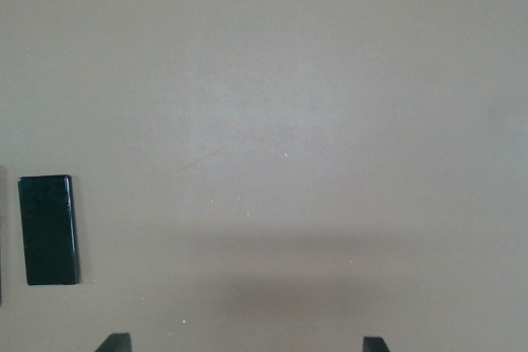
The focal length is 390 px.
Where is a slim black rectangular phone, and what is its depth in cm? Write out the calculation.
Position in the image: (46, 195)
Edges: (44, 176), (53, 284)
Span in the image = √((53 - 44)² + (284 - 176)²) = 108 px
True span ≈ 15.7 cm
Depth = focal length · true span / span in the image = 390 · 15.7 / 108 = 56.7 cm
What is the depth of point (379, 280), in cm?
57.4
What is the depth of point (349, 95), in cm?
55.1
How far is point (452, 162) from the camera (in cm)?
56.1
